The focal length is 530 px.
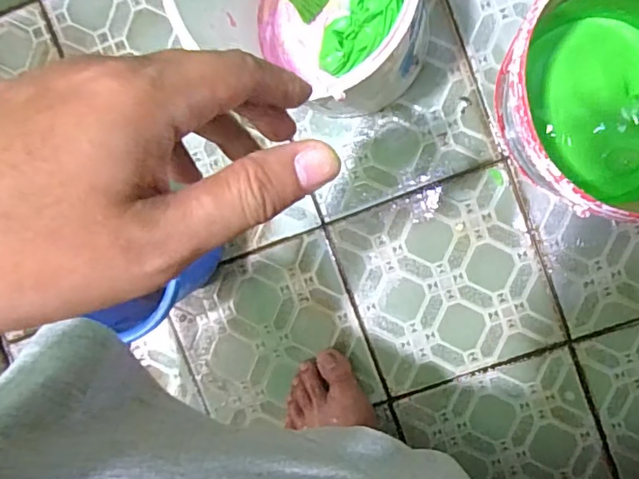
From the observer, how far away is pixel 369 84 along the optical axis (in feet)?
1.774

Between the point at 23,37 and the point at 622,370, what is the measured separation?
745 mm

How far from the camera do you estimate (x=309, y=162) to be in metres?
0.183

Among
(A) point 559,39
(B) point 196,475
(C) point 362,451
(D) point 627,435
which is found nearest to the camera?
(B) point 196,475

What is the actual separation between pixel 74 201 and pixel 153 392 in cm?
24.0

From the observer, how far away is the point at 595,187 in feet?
1.564

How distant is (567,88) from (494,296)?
0.731 feet

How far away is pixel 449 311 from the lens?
1.823 ft

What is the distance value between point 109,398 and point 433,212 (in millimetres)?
340

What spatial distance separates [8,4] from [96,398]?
19.91 inches

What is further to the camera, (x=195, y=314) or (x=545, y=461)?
(x=195, y=314)

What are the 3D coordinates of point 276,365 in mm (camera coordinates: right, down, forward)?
(-41, 141, 620)

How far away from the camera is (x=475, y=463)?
0.568 metres

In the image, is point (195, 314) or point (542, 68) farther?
point (195, 314)

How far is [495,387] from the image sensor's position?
551 millimetres

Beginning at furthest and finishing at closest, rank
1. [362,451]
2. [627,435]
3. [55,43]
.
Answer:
1. [55,43]
2. [627,435]
3. [362,451]

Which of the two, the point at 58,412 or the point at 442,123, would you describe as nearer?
the point at 58,412

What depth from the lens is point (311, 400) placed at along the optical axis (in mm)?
594

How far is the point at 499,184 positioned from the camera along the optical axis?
52.1 centimetres

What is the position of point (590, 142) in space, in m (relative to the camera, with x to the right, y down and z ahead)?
(0.262, -0.094, 0.467)

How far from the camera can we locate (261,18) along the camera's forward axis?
56.1 centimetres

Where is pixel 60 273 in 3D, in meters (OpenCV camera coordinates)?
(-0.064, 0.008, 0.153)

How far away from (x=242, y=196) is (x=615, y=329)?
484mm
